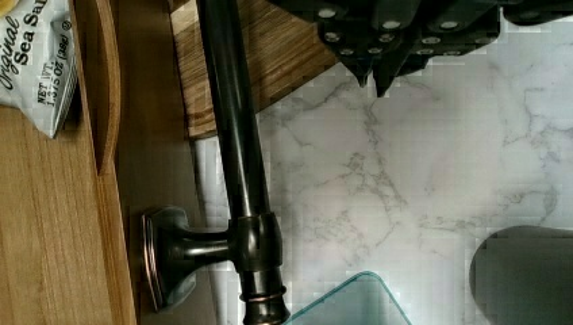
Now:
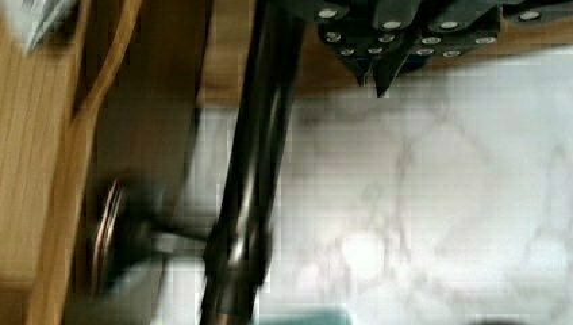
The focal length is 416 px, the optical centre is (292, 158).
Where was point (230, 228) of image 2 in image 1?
[240, 224]
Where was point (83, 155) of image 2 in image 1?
[113, 201]
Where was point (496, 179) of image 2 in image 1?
[453, 113]
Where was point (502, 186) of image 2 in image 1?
[460, 117]
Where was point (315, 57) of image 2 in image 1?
[270, 70]
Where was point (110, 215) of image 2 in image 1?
[147, 241]
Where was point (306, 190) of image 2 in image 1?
[302, 179]
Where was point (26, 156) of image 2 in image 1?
[74, 229]
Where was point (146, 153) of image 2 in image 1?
[161, 190]
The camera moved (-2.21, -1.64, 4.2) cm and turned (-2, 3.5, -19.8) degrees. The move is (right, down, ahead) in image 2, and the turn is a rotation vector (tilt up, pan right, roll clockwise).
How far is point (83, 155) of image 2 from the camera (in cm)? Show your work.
Match in image 1: (113, 201)
Lens distortion: small
Without the rotation = (113, 201) rotated by (2, -3.5, 19.8) degrees = (81, 118)
Parallax in y = 118 - 155 = -37 px
Pixels from centre = 118 - 158 = -40 px
Depth = (focal length × move down - pixels from centre × move ahead) / parallax = (416 × (-1.64) - (-40) × 4.2) / (-37) = (-682.24 - (-168)) / (-37) = -514.24 / (-37) = 13.9 cm
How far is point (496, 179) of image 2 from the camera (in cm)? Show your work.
Match in image 1: (453, 113)
Lens distortion: small
Without the rotation = (453, 113) rotated by (2, -3.5, 19.8) degrees = (433, 152)
Parallax in x = 433 - 496 = -63 px
Pixels from centre = 433 - 292 = 141 px
Depth = (focal length × move right - pixels from centre × move ahead) / parallax = (416 × (-2.21) - 141 × 4.2) / (-63) = (-919.36 - 592.2) / (-63) = -1511.56 / (-63) = 24.0 cm
